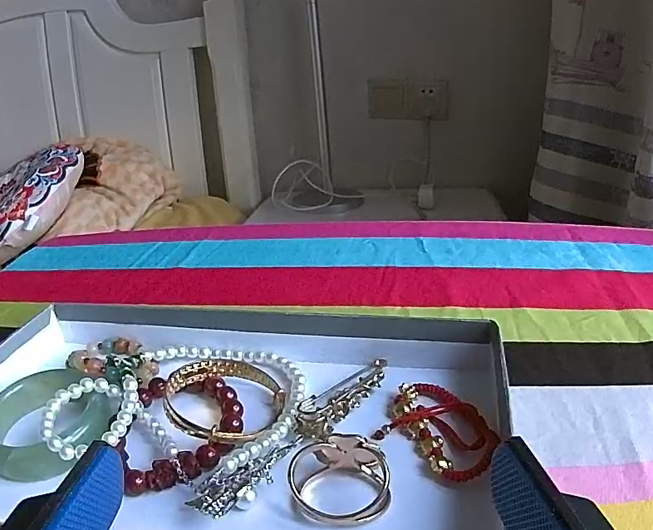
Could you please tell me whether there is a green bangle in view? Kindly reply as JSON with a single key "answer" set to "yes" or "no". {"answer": "yes"}
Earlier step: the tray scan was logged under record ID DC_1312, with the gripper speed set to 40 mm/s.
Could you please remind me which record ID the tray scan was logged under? DC_1312
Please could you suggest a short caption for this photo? Assorted jewellery on a bed
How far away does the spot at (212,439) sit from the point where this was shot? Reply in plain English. The depth is 219 millimetres.
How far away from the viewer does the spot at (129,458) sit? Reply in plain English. Maybe 220 millimetres.
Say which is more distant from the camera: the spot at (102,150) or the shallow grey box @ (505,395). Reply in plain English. Probably the spot at (102,150).
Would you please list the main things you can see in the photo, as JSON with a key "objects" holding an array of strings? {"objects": ["shallow box", "green bangle", "white bead strand", "dark red bead bracelet", "gold-coloured bangle", "red cord bracelet with gold-coloured beads", "silver-coloured jewellery", "striped bedding", "pillows", "white headboard", "bedside table", "white cable", "wall socket", "curtain", "blue gripper fingers"]}
